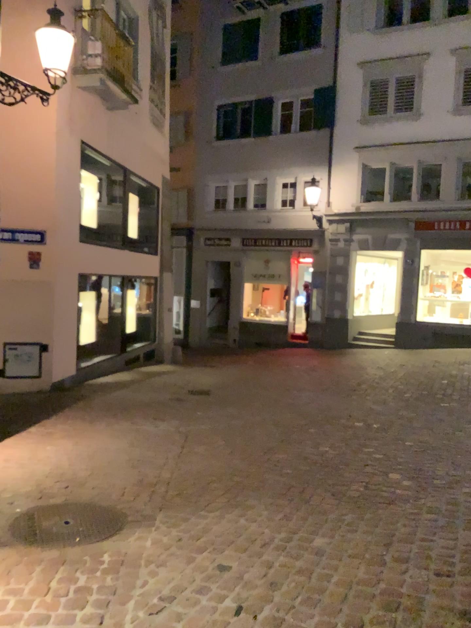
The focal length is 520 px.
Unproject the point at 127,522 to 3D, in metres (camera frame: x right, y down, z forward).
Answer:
(-0.65, 1.31, 3.20)

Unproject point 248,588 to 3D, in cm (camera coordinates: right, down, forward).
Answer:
(6, 129, 241)

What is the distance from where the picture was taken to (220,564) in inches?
104

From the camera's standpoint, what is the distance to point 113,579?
2543mm

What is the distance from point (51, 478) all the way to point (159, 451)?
42.1 inches

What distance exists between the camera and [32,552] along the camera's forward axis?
279 cm

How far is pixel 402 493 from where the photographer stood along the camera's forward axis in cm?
346

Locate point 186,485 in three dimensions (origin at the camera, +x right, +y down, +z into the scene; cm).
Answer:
(-35, 131, 385)

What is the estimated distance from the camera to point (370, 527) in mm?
2959

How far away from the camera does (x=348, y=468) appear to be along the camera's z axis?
406 centimetres

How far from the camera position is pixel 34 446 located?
4.75 m

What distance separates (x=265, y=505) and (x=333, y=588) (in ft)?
3.51

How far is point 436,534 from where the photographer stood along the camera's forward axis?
2.82 meters

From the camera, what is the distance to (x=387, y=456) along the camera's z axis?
14.1 feet
